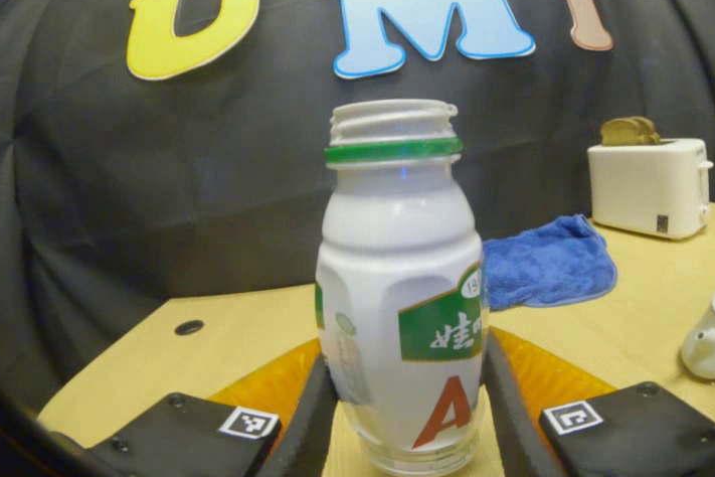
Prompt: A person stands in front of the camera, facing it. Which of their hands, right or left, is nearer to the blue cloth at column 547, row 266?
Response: Left

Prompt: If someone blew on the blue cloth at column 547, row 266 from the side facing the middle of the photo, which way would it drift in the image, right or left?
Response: Right

